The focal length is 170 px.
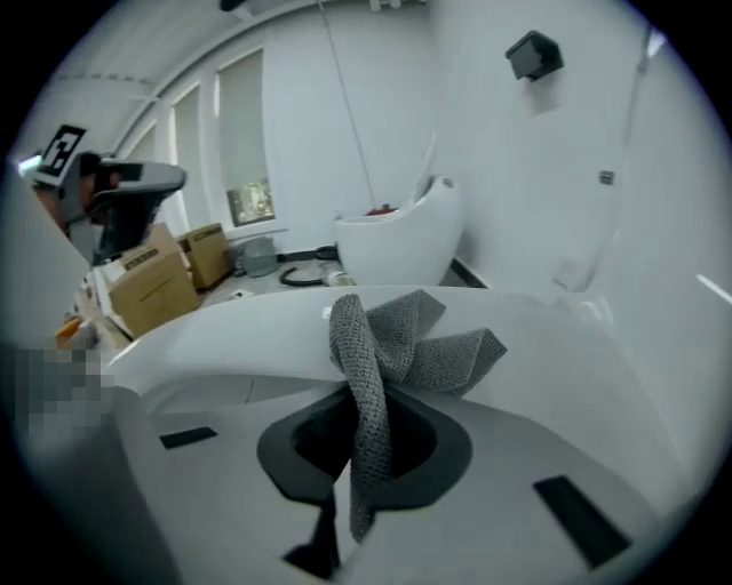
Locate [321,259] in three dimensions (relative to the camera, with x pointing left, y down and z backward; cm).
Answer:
(46.8, -33.0, -162.6)

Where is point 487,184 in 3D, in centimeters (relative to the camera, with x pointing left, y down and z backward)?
(-63.7, -59.6, -74.3)

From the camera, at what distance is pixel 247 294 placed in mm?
1127

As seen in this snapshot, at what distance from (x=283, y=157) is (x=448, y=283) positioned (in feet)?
6.16

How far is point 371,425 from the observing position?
0.07m

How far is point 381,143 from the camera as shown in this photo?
1228mm

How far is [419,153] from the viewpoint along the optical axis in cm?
123.4

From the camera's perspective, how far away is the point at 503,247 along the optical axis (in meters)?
0.70

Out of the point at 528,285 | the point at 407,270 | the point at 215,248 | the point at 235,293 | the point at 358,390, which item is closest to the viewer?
the point at 358,390

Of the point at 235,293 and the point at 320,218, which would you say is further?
the point at 320,218

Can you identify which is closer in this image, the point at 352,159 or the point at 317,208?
the point at 352,159

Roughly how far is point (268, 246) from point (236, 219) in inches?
38.73

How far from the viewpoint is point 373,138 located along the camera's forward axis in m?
1.21

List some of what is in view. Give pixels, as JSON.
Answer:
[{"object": "grey cloth", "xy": [394, 337]}]

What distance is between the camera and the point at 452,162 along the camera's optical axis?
1.09m

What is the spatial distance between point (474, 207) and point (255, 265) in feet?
6.02

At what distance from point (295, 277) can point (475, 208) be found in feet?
4.70

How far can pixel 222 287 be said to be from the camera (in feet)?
4.44
